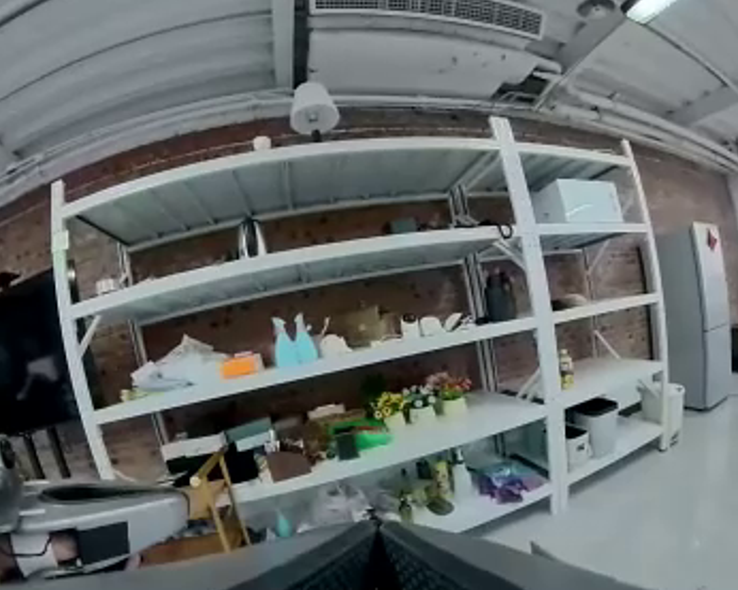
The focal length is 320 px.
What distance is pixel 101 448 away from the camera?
0.936 meters

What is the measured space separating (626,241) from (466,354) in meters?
1.905

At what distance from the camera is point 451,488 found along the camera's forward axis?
52.08 inches

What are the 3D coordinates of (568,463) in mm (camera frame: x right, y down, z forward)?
(979, 775, 1248)

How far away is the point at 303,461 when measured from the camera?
1.037 meters

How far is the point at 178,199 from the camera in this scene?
1.345 meters

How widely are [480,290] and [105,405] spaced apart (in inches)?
80.11

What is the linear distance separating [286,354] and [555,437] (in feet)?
4.069

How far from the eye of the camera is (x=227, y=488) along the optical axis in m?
0.976

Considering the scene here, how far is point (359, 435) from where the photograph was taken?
1.202 m

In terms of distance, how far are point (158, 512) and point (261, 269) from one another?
3.443ft

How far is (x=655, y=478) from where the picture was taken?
1.187 metres

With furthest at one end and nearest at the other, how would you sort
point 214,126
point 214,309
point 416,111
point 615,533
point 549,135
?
point 549,135 → point 416,111 → point 214,126 → point 214,309 → point 615,533

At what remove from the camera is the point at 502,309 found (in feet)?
4.328

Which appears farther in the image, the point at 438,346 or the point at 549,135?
the point at 549,135

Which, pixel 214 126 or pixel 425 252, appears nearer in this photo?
pixel 425 252

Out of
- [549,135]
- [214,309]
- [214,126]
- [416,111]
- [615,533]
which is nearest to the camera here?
[615,533]

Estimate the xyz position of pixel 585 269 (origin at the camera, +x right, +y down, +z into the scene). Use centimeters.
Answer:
(157.5, -25.7, 214.0)

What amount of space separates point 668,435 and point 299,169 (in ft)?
8.399

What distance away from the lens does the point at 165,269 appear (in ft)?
5.515

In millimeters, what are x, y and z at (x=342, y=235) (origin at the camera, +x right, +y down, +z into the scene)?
(-151, -340, 1874)

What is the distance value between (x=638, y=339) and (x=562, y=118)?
1.942 m

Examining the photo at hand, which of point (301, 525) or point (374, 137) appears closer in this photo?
point (301, 525)
